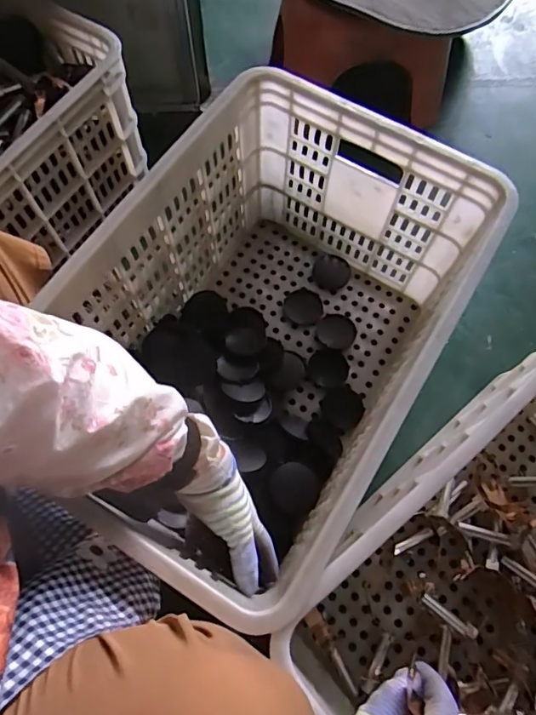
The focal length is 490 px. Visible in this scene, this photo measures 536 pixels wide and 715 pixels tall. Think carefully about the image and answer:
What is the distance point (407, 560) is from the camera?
25.16 inches

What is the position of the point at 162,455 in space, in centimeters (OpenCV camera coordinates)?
(-8.3, 7.7, 38.2)

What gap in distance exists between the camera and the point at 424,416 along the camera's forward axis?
720 mm

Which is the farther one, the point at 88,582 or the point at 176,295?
the point at 176,295

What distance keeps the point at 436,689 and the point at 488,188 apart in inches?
19.16

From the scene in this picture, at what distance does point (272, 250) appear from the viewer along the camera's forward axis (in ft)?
2.631

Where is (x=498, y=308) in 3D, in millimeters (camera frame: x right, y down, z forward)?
(367, -78, 771)

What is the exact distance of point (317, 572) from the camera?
390 millimetres

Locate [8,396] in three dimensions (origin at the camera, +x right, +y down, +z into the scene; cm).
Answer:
(-14.7, 2.2, 27.5)

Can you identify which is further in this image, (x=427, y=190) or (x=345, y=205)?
(x=345, y=205)

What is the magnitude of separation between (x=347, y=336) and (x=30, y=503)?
0.479 meters

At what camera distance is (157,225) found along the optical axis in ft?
1.881

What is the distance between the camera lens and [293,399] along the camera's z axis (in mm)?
712

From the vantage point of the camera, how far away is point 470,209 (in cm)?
57.7

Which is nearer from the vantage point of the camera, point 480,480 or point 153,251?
point 153,251

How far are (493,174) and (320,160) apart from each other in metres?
0.226

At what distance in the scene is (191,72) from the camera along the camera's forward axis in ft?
2.902

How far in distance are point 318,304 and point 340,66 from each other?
1.351ft

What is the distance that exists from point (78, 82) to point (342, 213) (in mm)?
378

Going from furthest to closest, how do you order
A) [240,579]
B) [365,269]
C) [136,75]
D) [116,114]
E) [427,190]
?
[136,75]
[365,269]
[116,114]
[427,190]
[240,579]

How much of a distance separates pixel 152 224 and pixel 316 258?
0.318 m

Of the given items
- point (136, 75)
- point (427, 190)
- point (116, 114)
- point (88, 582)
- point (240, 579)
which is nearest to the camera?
point (88, 582)

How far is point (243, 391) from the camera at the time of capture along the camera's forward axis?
2.186 ft
